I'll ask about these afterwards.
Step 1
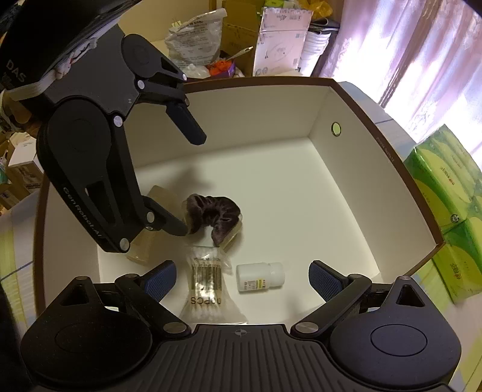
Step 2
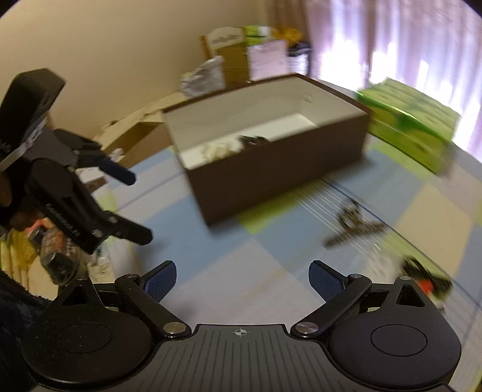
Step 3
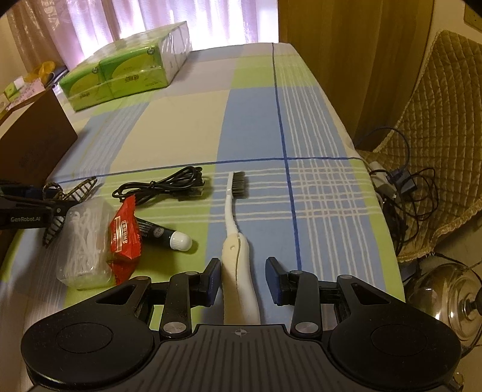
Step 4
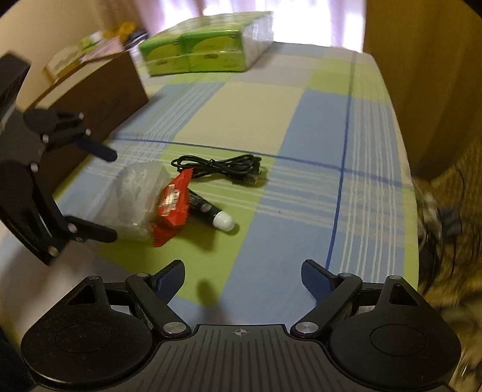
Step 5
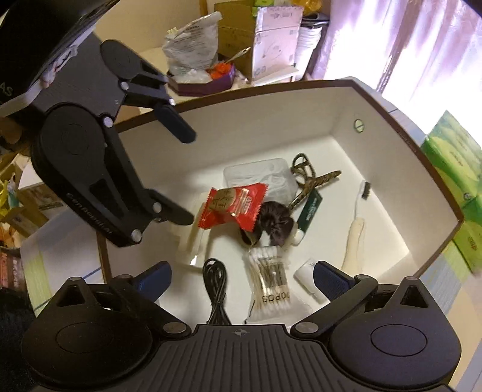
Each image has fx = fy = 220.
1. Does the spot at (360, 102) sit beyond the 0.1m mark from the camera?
yes
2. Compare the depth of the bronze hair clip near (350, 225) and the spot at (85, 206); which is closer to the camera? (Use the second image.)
spot at (85, 206)
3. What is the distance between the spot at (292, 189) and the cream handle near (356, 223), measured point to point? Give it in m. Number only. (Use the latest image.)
0.099
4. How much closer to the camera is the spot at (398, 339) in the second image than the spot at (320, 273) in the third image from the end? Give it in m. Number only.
0.123
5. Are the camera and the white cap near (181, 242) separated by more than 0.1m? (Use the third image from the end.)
yes
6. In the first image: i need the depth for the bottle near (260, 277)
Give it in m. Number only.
0.210
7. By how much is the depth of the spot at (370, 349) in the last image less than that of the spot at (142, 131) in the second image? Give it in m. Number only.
1.005
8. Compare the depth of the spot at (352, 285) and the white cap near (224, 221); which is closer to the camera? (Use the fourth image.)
spot at (352, 285)
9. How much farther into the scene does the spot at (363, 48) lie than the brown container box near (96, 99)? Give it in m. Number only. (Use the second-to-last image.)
0.130
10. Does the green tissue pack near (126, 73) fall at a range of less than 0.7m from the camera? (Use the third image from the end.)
yes
